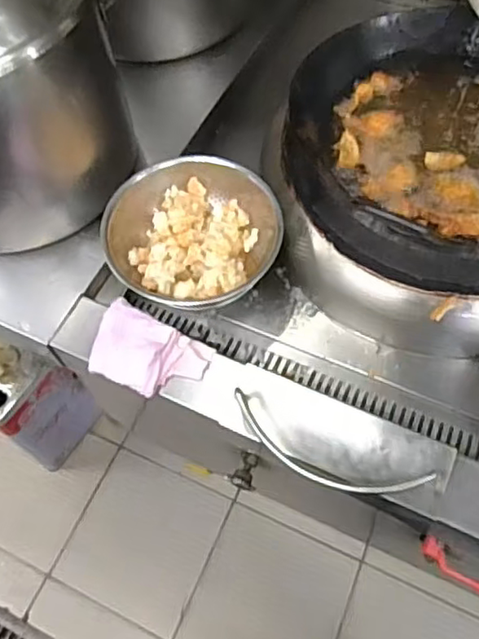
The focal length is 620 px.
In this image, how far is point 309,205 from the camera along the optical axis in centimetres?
77.4

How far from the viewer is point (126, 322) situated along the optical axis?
74.4 cm

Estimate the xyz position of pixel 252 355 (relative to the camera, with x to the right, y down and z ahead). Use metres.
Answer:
(0.018, 0.044, 0.814)

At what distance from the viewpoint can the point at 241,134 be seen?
1.00 metres

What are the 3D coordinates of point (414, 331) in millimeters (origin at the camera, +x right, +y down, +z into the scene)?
(227, 13, 814)

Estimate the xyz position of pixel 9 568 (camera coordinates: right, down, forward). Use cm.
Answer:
(-46.0, 49.0, 133.8)

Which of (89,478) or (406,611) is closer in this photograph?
(406,611)

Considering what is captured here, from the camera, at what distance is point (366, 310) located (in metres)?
0.80

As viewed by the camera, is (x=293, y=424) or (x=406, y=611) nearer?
(x=293, y=424)

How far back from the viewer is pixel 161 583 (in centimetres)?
131.3

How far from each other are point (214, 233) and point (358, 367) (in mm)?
250

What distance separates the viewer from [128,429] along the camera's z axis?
1426 millimetres

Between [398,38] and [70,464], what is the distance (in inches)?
42.65

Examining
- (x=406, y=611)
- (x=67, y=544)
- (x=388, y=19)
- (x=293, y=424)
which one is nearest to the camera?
(x=293, y=424)

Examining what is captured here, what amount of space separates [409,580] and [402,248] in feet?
2.54

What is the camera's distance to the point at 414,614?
4.019ft

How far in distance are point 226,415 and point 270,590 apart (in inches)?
27.65

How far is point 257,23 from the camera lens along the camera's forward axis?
3.294 ft

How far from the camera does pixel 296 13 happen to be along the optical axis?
1046mm

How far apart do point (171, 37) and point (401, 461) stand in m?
0.74

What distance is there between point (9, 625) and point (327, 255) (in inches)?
39.19

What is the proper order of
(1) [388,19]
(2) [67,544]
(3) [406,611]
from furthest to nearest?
(2) [67,544] > (3) [406,611] > (1) [388,19]

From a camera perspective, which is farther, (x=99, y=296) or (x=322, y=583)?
(x=322, y=583)
